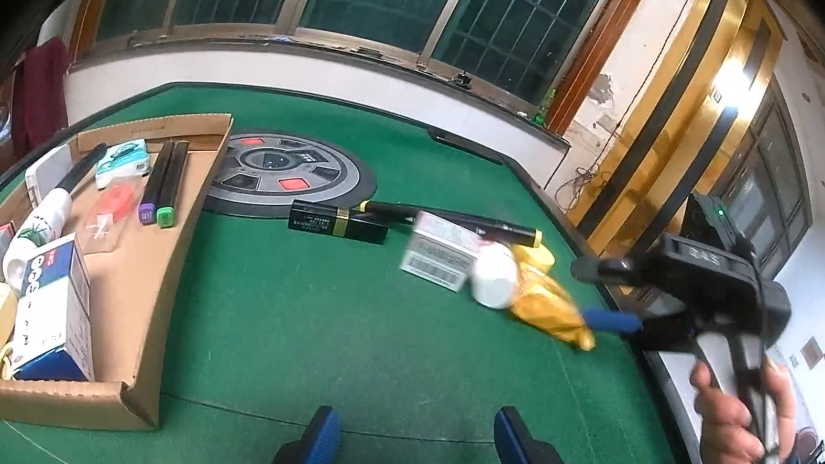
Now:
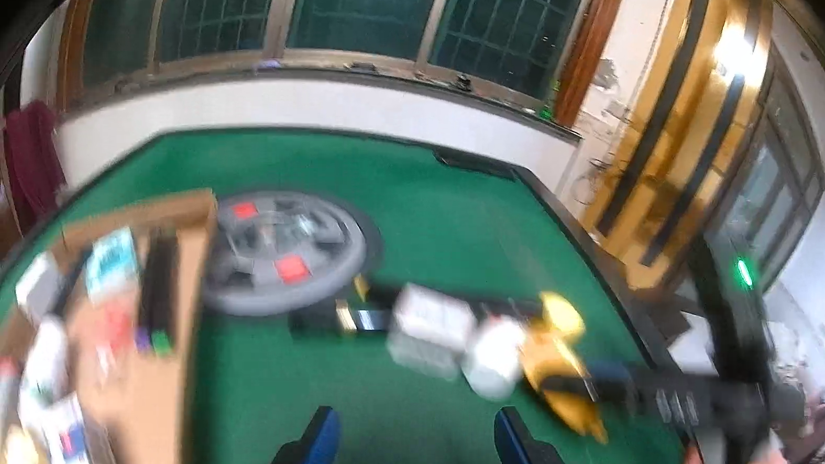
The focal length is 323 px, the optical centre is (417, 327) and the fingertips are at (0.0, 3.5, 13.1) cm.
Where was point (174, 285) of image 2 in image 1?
[182, 180]
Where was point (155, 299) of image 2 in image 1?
[164, 185]
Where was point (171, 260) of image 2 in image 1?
[182, 159]
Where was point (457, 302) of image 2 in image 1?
[450, 219]
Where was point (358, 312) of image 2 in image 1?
[356, 218]
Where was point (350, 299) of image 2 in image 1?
[350, 207]
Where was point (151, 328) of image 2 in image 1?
[157, 204]
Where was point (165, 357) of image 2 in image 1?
[164, 228]
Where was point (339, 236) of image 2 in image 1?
[337, 167]
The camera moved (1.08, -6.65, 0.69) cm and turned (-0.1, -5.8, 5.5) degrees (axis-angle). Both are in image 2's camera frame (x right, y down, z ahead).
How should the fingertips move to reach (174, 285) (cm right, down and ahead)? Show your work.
Match in image 1: (182, 180)
Lens distortion: too large to triangulate
Depth by eye ≈ 19.8 cm
Right of the camera ≈ -19.0 cm
Down from the camera ≈ -3.3 cm
From the fingertips = (right, down, depth) - fingertips = (-19.0, -3.3, 19.8) - (0.0, 3.5, 13.1) = (-19.0, -6.8, 6.7) cm
Between the fingers? no
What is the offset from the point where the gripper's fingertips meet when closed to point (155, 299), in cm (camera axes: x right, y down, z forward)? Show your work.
Match in image 1: (164, 185)
Lens distortion: too large to triangulate
Depth by eye ≈ 17.0 cm
Right of the camera ≈ -18.4 cm
Down from the camera ≈ -2.0 cm
From the fingertips = (right, down, depth) - fingertips = (-18.4, -2.0, 17.0) - (0.0, 3.5, 13.1) = (-18.4, -5.5, 3.9) cm
Between the fingers? no
